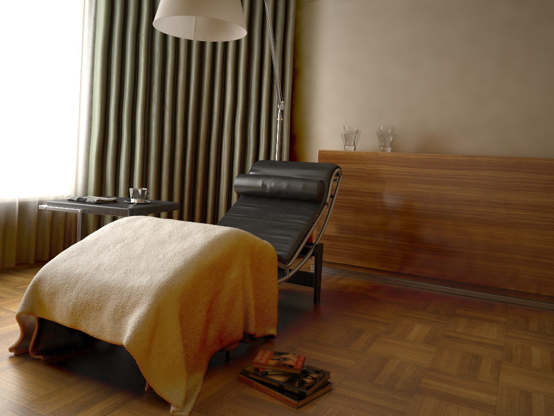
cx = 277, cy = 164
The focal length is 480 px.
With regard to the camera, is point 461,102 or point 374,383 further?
point 461,102

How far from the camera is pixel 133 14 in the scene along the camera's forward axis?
3.49 m

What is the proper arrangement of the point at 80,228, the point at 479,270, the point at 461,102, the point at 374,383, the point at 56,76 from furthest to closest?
the point at 461,102
the point at 56,76
the point at 479,270
the point at 80,228
the point at 374,383

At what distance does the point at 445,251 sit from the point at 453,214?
250 mm

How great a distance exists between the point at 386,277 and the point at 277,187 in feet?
3.62

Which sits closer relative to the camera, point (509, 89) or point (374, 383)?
point (374, 383)

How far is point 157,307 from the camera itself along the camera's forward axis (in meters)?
1.53

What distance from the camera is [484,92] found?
3425 millimetres

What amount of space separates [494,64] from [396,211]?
127cm

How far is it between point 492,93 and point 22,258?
3401mm

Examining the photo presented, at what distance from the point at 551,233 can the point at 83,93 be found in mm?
3213

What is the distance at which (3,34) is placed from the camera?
292 cm

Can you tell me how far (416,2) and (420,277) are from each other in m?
2.04

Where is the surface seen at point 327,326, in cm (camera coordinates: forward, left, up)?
(234, -25, -79)

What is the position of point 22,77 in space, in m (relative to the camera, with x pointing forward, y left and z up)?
(3.01, 1.60, 0.55)

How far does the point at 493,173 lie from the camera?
2.99m

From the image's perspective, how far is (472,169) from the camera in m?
3.04

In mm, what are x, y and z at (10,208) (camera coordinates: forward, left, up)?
(2995, 1673, -271)

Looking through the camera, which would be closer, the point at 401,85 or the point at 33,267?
the point at 33,267

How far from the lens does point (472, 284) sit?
10.0 feet

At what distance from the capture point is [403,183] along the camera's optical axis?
3240 millimetres

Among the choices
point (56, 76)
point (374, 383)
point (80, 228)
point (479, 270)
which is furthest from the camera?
point (56, 76)

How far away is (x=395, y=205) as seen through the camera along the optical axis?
10.7 ft
